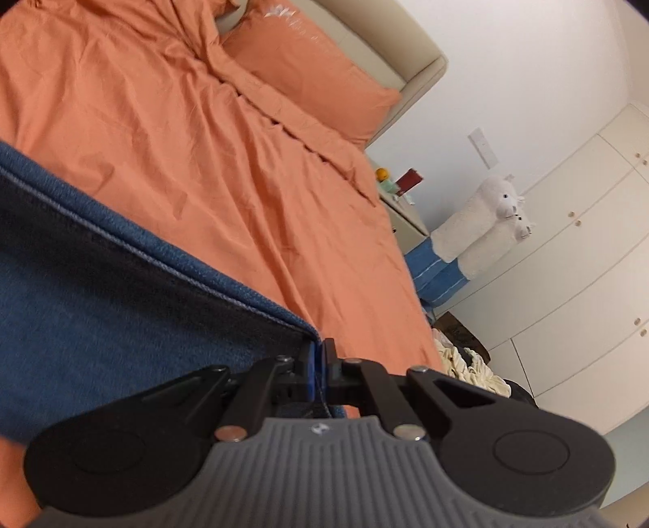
> What depth would a depth sensor at the camera report for the nightstand at column 402, row 204?
Its depth is about 132.9 centimetres.
> closer to camera: the spot at column 416, row 325 or the wardrobe at column 568, row 264?
The spot at column 416, row 325.
> Compute the depth of the spot at column 210, row 468 in camera coordinates.
The spot at column 210, row 468 sits about 4.4 centimetres away.
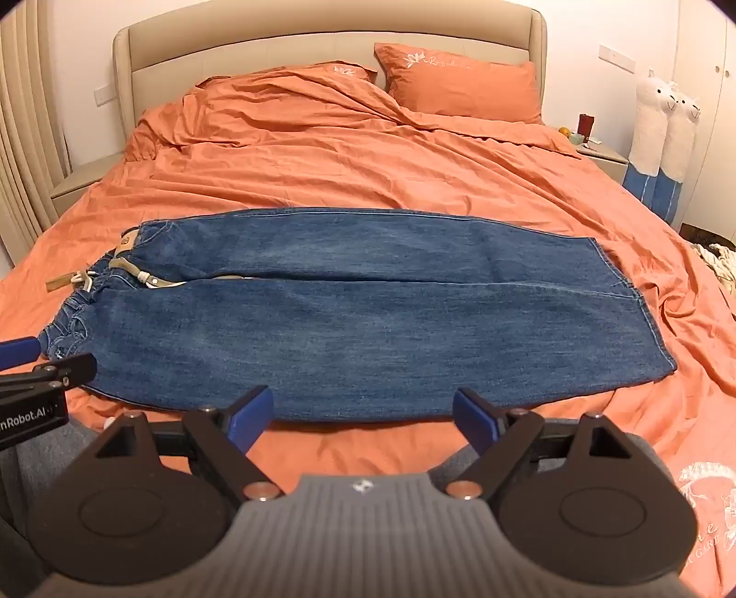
> What depth would a depth sensor at the camera report for the orange duvet at column 345, row 156?
Its depth is about 74.6 centimetres.
> closer to camera: the blue denim pants at column 368, row 313 or the spot at column 477, row 204?
The blue denim pants at column 368, row 313.
> Compute the depth of the spot at column 321, row 584 in camera coordinates.
The spot at column 321, row 584 sits about 3.5 centimetres away.
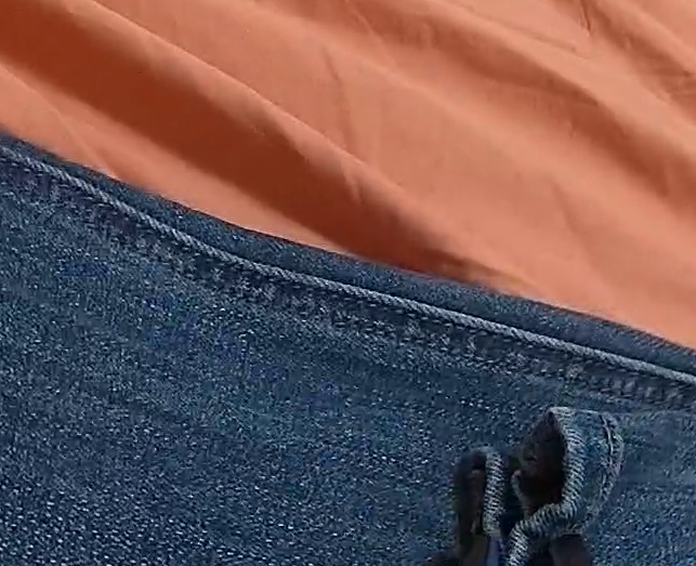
> What depth would a depth sensor at the camera report for the orange duvet at column 420, row 15?
Its depth is about 27.8 centimetres.
> closer to camera: the spot at column 37, row 257 or the spot at column 125, row 91?
The spot at column 37, row 257.
> Compute the depth of the spot at column 212, row 376 in camera coordinates.
The spot at column 212, row 376 sits about 15.1 centimetres away.
